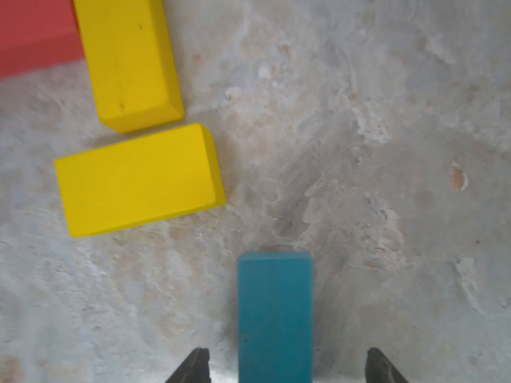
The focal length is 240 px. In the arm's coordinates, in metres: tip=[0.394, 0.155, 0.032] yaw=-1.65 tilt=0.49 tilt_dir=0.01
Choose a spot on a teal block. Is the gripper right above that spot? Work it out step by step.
Teal block: pixel (274, 328)
Spot straight below the gripper: (285, 359)
Error right in the picture ≈ -0.004 m
Error up in the picture ≈ 0.011 m
Picture right, in the arm's axes = (cos(yaw), sin(yaw)) = (cos(-1.65), sin(-1.65)) = (-0.079, -0.997)
Picture up, in the arm's axes = (-sin(yaw), cos(yaw)) = (0.997, -0.079)
Move = error right * picture right + error up * picture up = -0.004 * (-0.079, -0.997) + 0.011 * (0.997, -0.079) = (0.011, 0.003) m
Target = tip + move = (0.394, 0.155) + (0.011, 0.003) = (0.405, 0.158) m
Distance to move = sqrt(0.011^2 + 0.003^2) = 0.011 m
Lined up (within 0.02 m)? 0.011 < 0.02, so yes
